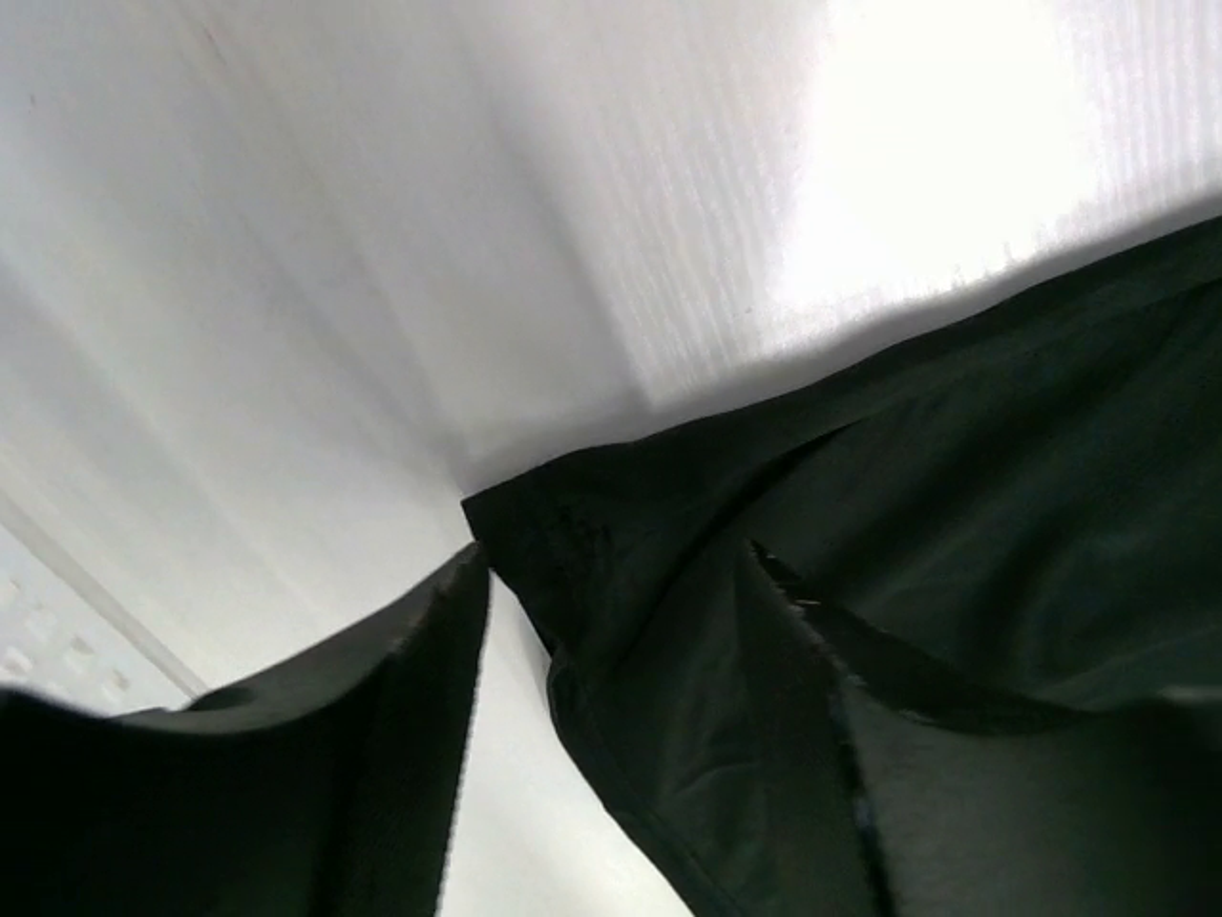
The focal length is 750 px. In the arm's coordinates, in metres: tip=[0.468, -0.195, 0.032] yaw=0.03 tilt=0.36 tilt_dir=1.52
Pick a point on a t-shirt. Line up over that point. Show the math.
T-shirt: pixel (1032, 440)
Spot straight below the gripper: (606, 505)
Gap right in the image ≈ 0.090 m
Gap up in the image ≈ 0.015 m
Image right, in the arm's axes = (cos(yaw), sin(yaw)) = (cos(0.03), sin(0.03)) = (1.000, 0.030)
Image up, in the arm's axes = (-sin(yaw), cos(yaw)) = (-0.030, 1.000)
Move = gap right · image right + gap up · image up = 0.090 · (1.000, 0.030) + 0.015 · (-0.030, 1.000) = (0.090, 0.018) m
New position = tip + move = (0.468, -0.195) + (0.090, 0.018) = (0.558, -0.177) m
Length of the move = √(0.090² + 0.018²) = 0.092 m
Lined up already (within 0.02 m)? 0.092 ≥ 0.02, so no
